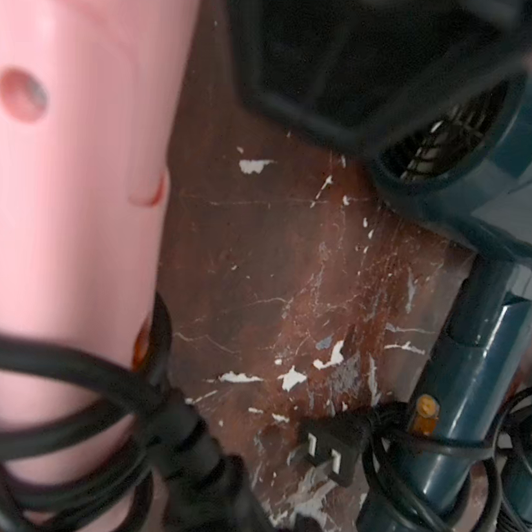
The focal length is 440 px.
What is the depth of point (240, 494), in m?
0.07
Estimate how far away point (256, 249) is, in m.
0.15
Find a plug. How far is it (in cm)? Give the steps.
Position in the image: (337, 436)
Endpoints: (304, 457), (367, 445)
Size in pixels = sqrt((367 - 304)**2 + (457 - 445)**2) = 64 px
Physical size ~ 2.7 cm
Depth = focal length * physical size / size in pixels = 440 * 2.7 / 64 = 18.6 cm
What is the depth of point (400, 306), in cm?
20.4
